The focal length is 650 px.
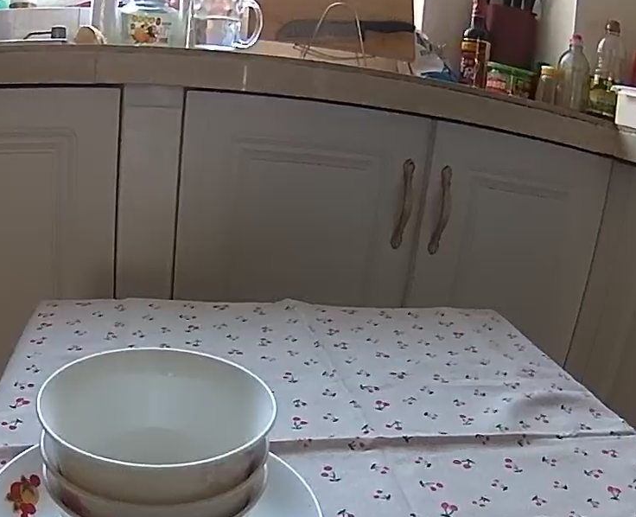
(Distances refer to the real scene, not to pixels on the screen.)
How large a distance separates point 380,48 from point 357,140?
1.435 feet

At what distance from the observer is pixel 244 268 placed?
947mm

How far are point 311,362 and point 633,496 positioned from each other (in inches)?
12.14

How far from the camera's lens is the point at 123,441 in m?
0.297

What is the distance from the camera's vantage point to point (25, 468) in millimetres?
311

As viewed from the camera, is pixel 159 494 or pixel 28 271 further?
pixel 28 271

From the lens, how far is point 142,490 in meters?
0.228

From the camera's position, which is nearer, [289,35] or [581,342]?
[581,342]

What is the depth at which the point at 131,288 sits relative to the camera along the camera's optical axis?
35.74 inches

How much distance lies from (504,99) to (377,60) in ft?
1.367

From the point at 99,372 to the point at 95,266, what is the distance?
2.048 feet

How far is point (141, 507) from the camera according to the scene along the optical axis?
9.10 inches

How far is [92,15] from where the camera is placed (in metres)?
1.166

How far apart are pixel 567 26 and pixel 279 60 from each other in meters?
0.776

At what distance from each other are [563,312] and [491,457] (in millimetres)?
740

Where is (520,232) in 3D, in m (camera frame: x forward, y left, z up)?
(1.054, -0.342, 0.052)

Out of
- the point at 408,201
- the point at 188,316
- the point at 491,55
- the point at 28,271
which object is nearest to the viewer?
the point at 188,316

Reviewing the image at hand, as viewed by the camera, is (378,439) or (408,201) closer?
(378,439)

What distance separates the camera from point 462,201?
100.8 centimetres

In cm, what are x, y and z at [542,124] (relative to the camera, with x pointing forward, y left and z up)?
(95.9, -35.3, 21.8)

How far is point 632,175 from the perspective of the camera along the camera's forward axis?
101.7 centimetres

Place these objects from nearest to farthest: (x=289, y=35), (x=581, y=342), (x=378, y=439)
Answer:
(x=378, y=439)
(x=581, y=342)
(x=289, y=35)

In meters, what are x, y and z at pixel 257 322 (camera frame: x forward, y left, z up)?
(0.663, 0.063, -0.066)
